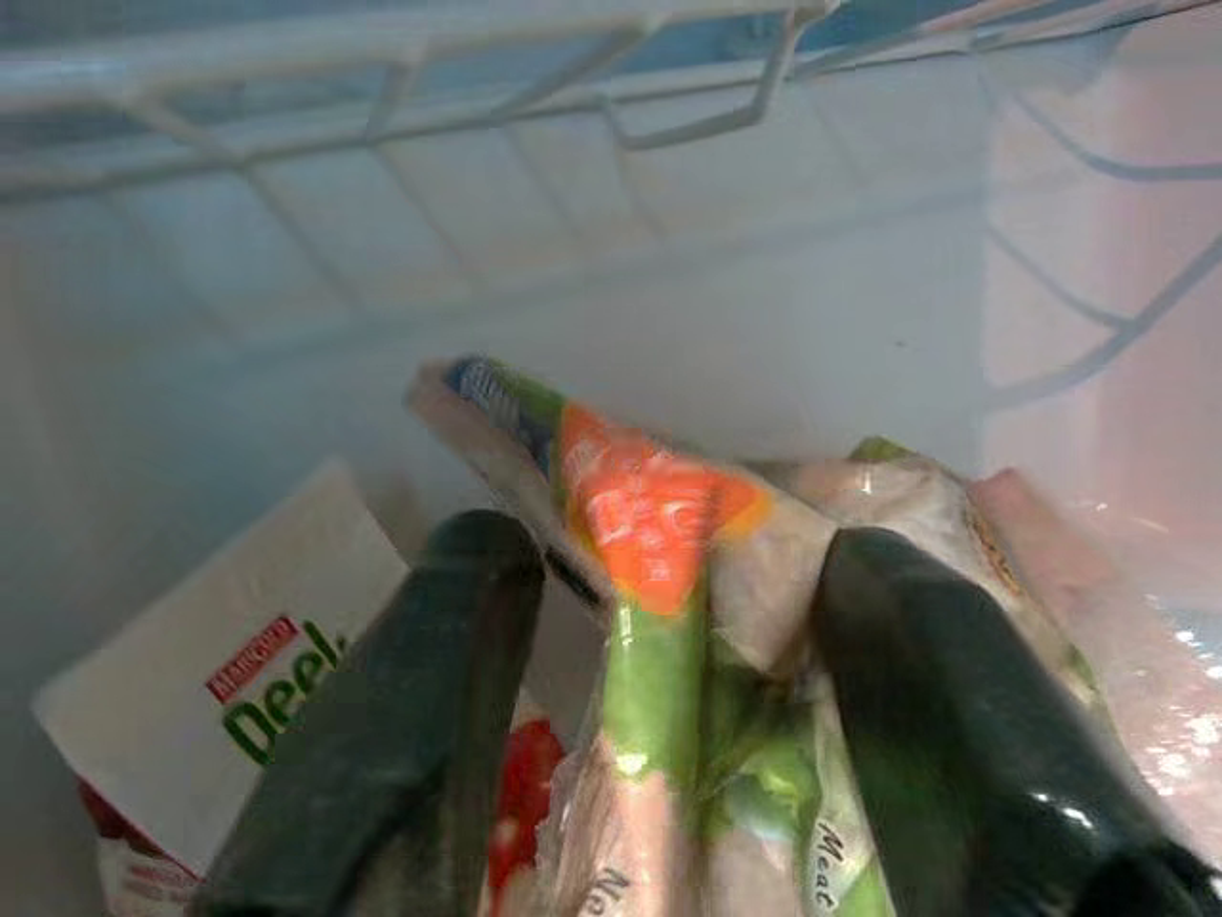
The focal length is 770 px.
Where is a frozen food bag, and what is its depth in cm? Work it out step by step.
Position in the image: (167, 717)
Opposite edges: (96, 822), (335, 462)
Size in the image = √((335 − 96)² + (822 − 462)²) = 432 px
True size ≈ 7.7 cm
Depth = focal length × true size ÷ size in the image = 770 × 7.7 ÷ 432 = 13.7 cm
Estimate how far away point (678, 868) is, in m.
0.079
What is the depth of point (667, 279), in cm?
21.5
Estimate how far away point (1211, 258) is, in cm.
25.4
